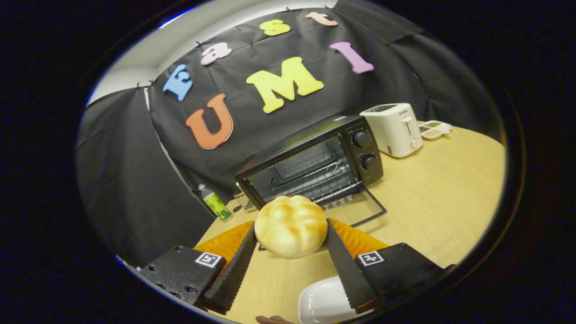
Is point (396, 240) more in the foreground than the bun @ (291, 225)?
no
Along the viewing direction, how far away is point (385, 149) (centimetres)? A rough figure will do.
That's 41 cm.
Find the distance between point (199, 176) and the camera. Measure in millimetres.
That's 785 mm.
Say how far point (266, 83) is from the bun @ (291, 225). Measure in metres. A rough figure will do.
My estimate is 0.80 m.
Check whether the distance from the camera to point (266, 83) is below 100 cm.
yes
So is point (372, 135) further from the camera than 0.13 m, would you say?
yes
